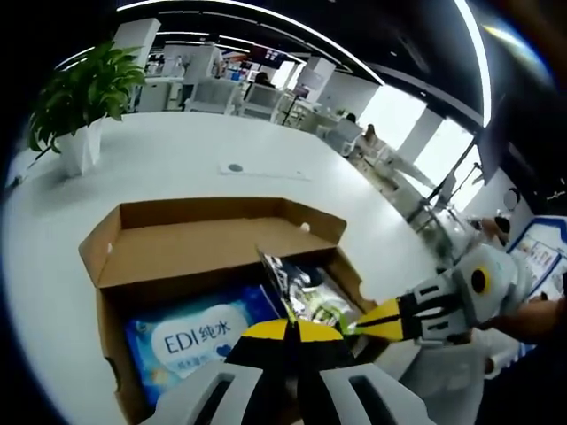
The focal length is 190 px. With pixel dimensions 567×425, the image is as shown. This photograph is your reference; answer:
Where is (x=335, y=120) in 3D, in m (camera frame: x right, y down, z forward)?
(0.759, -2.046, 2.904)

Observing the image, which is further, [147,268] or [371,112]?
[371,112]

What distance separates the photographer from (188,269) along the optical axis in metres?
0.151

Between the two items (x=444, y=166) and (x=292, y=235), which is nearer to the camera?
(x=292, y=235)

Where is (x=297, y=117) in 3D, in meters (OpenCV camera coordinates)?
(0.091, -2.798, 3.895)

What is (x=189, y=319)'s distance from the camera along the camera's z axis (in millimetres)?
159

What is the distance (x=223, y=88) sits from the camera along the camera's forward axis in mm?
1359

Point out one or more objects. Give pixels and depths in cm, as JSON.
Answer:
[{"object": "white table", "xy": [177, 159], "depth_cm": 39.2}, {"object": "blue wipes pack", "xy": [190, 341], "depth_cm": 14.5}]

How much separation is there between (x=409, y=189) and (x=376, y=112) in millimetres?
3456

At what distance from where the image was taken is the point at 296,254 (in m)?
0.220

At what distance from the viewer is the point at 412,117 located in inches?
125.13

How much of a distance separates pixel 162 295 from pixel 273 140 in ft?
2.462

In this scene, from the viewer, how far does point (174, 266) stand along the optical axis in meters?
0.150

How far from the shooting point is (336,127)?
267.6cm

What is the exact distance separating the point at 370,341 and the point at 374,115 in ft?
17.573

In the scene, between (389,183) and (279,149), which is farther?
(389,183)

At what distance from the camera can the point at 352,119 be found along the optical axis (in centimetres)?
298.5

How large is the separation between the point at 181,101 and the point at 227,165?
235.6cm
